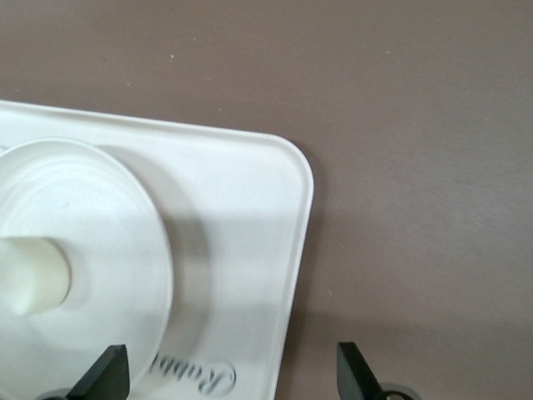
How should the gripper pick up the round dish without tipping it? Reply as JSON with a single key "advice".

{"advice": "Pinch the rim gently, lift slowly and keep it level so whatever is on it doesn't slide off."}

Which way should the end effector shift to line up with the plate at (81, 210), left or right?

Left.

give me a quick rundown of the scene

A white tray with rounded corners sits on a plain brown surface, partly out of frame on the left. A round white dish rests on it with a pale, smooth cylindrical piece on top, and dark script is printed near the tray's edge. Two black gripper fingers show at the bottom of the frame.

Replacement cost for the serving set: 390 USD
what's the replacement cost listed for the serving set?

The listed replacement cost is 390 USD.

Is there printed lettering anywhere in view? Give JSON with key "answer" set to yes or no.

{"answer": "yes"}

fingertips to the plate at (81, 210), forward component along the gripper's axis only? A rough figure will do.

About 117 mm.

